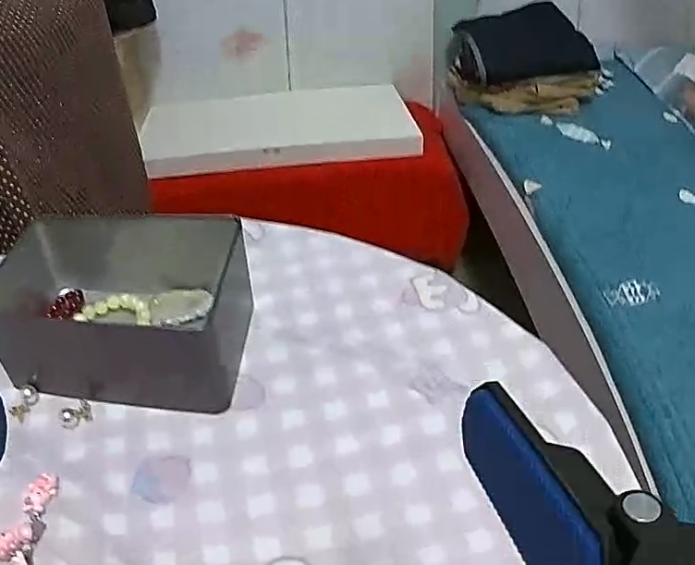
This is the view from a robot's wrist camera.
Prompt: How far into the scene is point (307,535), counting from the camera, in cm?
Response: I'd say 25 centimetres.

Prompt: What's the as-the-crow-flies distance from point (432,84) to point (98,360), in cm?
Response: About 132 centimetres apart.

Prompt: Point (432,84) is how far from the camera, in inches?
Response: Maybe 56 inches.

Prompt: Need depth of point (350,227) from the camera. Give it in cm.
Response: The camera is 126 centimetres from point (350,227).

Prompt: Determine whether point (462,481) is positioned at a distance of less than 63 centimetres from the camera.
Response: yes

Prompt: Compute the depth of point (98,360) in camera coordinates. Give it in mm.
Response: It's 278 millimetres away.

